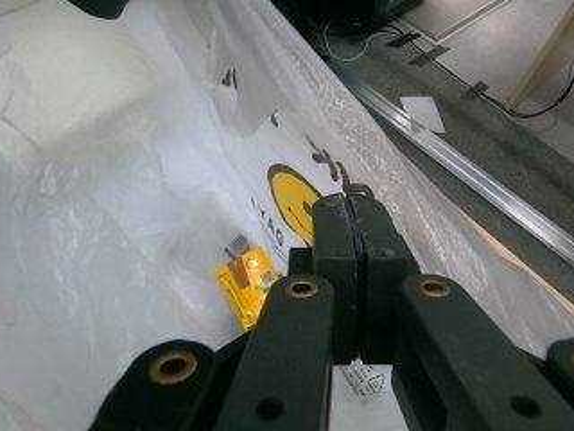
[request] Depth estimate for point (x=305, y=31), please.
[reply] 1669 millimetres
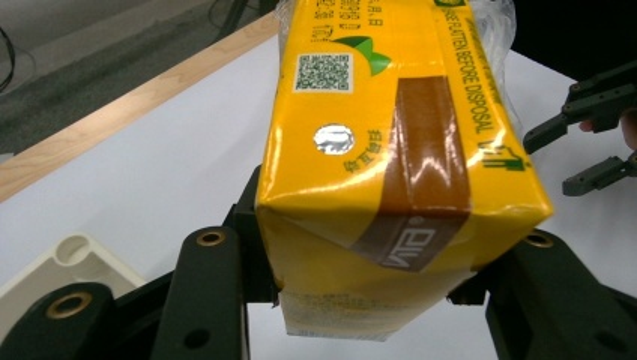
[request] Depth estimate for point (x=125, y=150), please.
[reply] 303 millimetres
